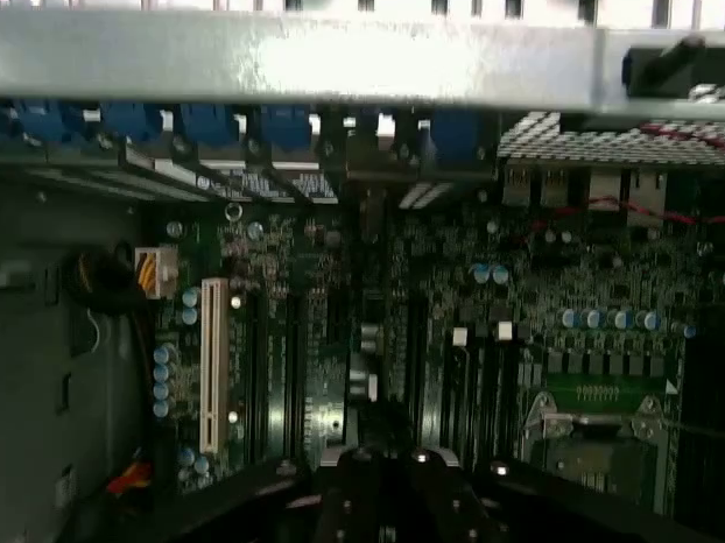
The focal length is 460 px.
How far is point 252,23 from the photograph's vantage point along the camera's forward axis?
0.269 ft

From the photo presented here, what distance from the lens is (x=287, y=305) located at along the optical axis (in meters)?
0.234

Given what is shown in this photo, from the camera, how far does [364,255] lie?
23.4cm

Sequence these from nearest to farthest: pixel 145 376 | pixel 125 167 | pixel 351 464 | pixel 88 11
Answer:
1. pixel 88 11
2. pixel 351 464
3. pixel 125 167
4. pixel 145 376

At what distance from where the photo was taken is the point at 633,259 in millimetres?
233

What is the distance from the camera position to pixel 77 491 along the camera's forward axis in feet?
0.613

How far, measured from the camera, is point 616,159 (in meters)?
0.188

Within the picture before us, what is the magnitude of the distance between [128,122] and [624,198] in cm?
19.7

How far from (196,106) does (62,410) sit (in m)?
0.140

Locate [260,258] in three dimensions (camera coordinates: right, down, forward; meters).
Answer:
(-0.052, -0.007, 0.234)

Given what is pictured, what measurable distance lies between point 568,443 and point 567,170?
13.8 cm

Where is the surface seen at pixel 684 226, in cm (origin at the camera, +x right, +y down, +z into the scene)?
(16.4, -2.3, 23.3)

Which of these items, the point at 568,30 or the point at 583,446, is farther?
the point at 583,446

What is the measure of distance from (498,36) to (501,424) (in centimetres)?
20.0

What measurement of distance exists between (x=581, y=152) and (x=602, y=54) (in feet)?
0.346

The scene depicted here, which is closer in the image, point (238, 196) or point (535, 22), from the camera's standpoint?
point (535, 22)

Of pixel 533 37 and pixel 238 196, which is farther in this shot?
pixel 238 196

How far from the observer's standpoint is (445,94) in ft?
0.271

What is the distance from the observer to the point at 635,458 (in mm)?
235

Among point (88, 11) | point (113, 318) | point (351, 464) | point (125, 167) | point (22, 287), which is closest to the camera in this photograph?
point (88, 11)

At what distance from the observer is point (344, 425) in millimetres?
237

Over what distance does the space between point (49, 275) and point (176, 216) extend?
75 millimetres

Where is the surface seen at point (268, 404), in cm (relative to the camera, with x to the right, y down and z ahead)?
(-4.8, 6.9, 23.5)
